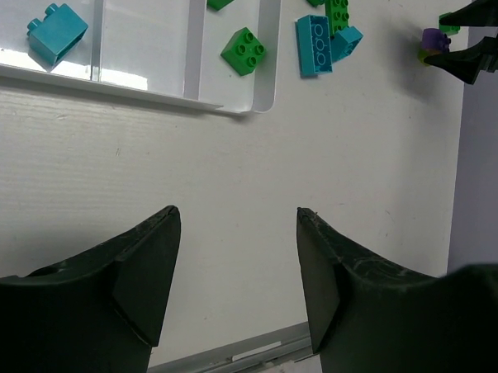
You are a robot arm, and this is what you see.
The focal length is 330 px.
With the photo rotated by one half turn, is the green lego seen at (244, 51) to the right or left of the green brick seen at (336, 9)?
Right
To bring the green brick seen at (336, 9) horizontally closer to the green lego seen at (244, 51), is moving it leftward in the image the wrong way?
No
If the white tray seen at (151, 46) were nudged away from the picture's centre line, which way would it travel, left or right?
Left
